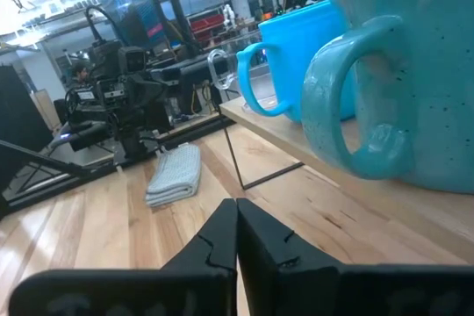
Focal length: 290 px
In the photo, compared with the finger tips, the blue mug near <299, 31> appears higher.
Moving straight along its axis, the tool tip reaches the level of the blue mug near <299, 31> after 12.4 centimeters.
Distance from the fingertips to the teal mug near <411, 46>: 9.0 centimeters.
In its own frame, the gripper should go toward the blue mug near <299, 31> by 5.5 centimeters to the right and 7.0 centimeters up.
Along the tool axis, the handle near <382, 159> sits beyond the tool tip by 2.2 centimeters.
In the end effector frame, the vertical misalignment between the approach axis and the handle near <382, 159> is 1.2 centimeters up.
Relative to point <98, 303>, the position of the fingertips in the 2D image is higher.
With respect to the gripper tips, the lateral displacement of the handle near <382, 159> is 6.7 centimeters to the right.
